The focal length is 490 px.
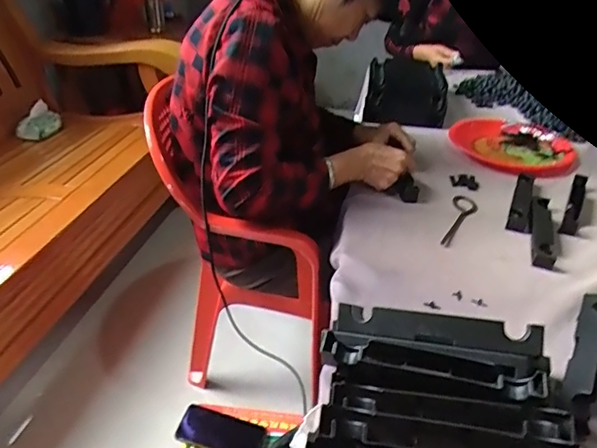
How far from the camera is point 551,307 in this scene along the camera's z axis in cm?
68.9

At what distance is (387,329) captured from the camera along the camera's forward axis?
0.49 meters

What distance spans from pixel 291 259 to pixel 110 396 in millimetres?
662

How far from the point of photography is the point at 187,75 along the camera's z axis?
0.81m

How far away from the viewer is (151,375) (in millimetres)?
1259

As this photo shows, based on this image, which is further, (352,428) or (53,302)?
(53,302)

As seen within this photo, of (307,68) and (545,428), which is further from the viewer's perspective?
(307,68)

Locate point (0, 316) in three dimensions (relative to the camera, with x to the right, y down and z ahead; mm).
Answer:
(-646, 200, 1072)

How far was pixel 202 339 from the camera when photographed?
1213 mm

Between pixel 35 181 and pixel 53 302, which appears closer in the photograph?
pixel 53 302

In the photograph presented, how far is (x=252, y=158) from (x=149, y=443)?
2.590 feet

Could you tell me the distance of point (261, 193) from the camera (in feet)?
2.65

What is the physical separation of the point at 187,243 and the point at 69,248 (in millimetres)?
573

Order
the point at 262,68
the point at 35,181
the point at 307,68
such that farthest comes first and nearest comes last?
the point at 35,181
the point at 307,68
the point at 262,68

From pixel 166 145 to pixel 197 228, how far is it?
171 millimetres

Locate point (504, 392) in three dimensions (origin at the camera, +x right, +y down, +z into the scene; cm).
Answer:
(18.2, 14.9, 43.6)

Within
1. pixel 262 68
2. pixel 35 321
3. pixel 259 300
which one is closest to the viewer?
pixel 262 68

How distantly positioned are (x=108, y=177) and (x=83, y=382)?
1.917 feet

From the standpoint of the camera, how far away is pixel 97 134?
1.74m

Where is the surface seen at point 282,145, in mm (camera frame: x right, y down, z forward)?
(-28, -132, 835)

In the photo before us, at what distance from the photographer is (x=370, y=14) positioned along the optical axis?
0.87 m

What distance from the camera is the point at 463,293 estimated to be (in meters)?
0.70

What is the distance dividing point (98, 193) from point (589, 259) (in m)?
1.22
